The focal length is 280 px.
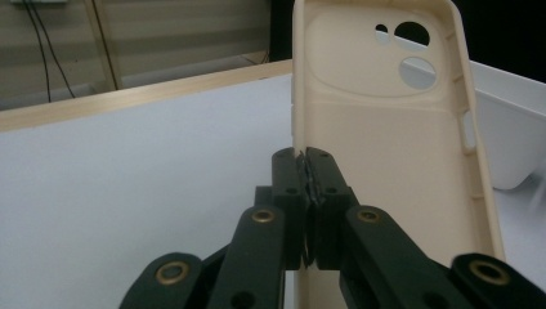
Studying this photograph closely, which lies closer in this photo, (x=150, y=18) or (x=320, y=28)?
(x=320, y=28)

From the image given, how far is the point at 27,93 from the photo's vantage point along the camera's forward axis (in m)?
1.14

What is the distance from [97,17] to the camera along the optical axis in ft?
3.86

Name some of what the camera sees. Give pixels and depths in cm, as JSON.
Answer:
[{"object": "case", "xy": [393, 148], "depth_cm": 17.0}]

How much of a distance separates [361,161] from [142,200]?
0.19 metres

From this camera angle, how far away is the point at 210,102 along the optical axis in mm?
398

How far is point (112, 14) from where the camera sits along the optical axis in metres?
1.21

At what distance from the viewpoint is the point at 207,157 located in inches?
11.99

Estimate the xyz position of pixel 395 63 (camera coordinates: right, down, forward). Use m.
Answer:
(0.083, -0.062, 0.188)

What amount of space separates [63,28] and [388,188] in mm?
1419

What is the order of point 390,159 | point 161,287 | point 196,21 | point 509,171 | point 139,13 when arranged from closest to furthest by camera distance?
point 161,287 < point 390,159 < point 509,171 < point 139,13 < point 196,21

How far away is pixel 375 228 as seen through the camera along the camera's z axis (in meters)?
0.07

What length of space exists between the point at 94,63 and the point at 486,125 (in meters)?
1.47

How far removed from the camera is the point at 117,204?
0.801ft

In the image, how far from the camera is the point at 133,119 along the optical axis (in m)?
0.35

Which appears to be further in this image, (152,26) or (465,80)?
(152,26)

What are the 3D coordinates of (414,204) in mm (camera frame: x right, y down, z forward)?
(79, 28, 157)

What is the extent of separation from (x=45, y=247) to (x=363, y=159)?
0.24m
